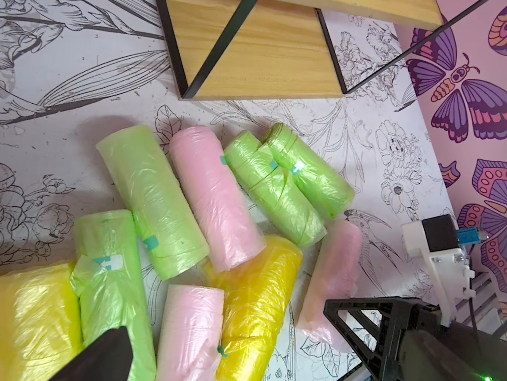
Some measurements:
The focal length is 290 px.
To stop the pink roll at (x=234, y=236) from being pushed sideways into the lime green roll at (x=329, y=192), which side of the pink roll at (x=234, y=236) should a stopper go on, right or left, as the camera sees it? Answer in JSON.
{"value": "right"}
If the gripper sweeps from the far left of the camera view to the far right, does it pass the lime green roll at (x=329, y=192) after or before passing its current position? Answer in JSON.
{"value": "after"}
